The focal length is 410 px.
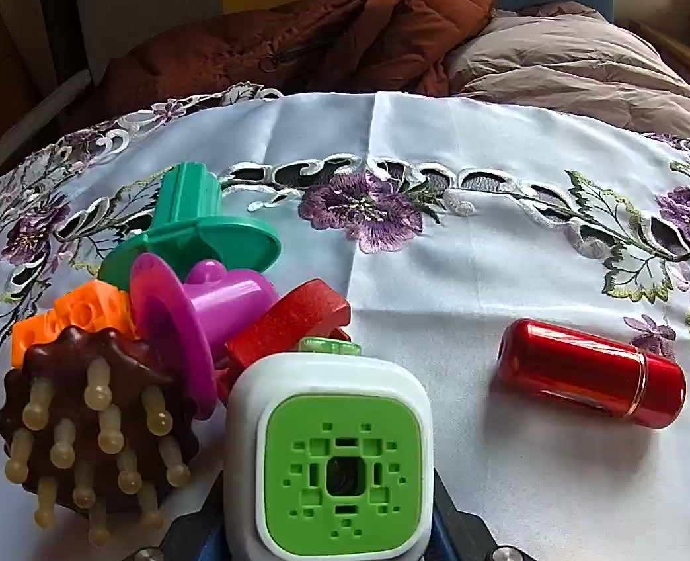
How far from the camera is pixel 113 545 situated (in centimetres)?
9.7

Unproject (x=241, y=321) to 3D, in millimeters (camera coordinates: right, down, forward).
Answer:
(-30, 12, 117)

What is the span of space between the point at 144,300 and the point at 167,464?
0.169 feet

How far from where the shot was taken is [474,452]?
0.115m

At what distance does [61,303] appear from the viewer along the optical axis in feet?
0.384

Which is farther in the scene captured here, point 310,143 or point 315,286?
point 310,143

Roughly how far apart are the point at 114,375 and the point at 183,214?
0.251ft

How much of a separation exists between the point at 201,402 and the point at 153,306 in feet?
0.112

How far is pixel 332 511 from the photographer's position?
0.073m

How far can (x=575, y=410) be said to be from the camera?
121mm

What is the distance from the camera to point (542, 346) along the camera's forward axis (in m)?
0.116

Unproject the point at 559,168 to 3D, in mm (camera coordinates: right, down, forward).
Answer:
(125, -73, 212)

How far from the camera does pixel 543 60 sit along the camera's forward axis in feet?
1.215

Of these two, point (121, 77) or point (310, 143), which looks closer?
point (310, 143)

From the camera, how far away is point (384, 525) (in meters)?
0.075

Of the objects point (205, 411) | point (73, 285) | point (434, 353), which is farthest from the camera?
point (73, 285)

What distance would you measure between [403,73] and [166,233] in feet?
1.263

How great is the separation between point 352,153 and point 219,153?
8.4 cm

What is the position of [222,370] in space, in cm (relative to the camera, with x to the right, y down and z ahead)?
(-3.5, 2.5, 11.0)

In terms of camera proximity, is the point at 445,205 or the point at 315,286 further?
the point at 445,205

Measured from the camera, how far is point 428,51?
424mm

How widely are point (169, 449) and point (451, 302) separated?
0.112 m

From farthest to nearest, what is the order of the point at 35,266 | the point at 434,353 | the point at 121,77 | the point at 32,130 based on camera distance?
1. the point at 32,130
2. the point at 121,77
3. the point at 35,266
4. the point at 434,353
